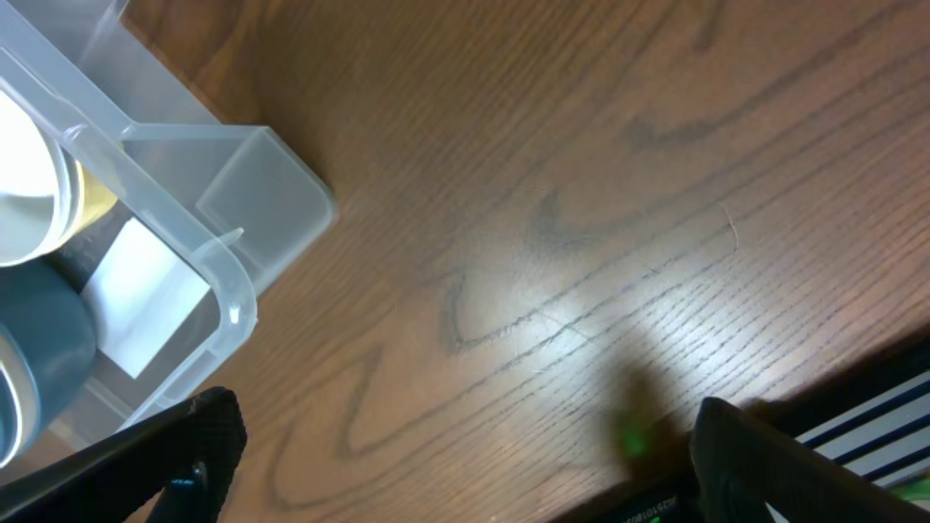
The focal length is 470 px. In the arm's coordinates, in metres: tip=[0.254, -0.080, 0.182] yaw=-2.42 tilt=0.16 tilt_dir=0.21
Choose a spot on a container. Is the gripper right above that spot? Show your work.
Container: pixel (208, 179)
Where the gripper would land: (510, 207)
Offset right in the image ~ -0.191 m
Offset up in the image ~ 0.011 m
Image right, in the arm's axes = (cos(yaw), sin(yaw)) = (cos(-2.42), sin(-2.42)) = (-0.751, -0.661)
Image up, in the arm's axes = (-sin(yaw), cos(yaw)) = (0.661, -0.751)
Move = offset right * image right + offset up * image up = -0.191 * (-0.751, -0.661) + 0.011 * (0.661, -0.751) = (0.151, 0.118) m
Target = tip + move = (0.254, -0.080) + (0.151, 0.118) = (0.405, 0.038) m
Length of the move = sqrt(0.151**2 + 0.118**2) = 0.192 m
Lined up (within 0.02 m)? 0.192 >= 0.02, so no
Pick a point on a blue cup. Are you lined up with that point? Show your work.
Blue cup: pixel (47, 324)
Where the gripper would land: (510, 207)
Offset right in the image ~ -0.288 m
Offset up in the image ~ -0.077 m
Image right, in the arm's axes = (cos(yaw), sin(yaw)) = (cos(-2.42), sin(-2.42)) = (-0.751, -0.661)
Image up, in the arm's axes = (-sin(yaw), cos(yaw)) = (0.661, -0.751)
Move = offset right * image right + offset up * image up = -0.288 * (-0.751, -0.661) + (-0.077) * (0.661, -0.751) = (0.165, 0.248) m
Target = tip + move = (0.254, -0.080) + (0.165, 0.248) = (0.419, 0.168) m
Length of the move = sqrt(0.165**2 + 0.248**2) = 0.298 m
Lined up (within 0.02 m)? 0.298 >= 0.02, so no
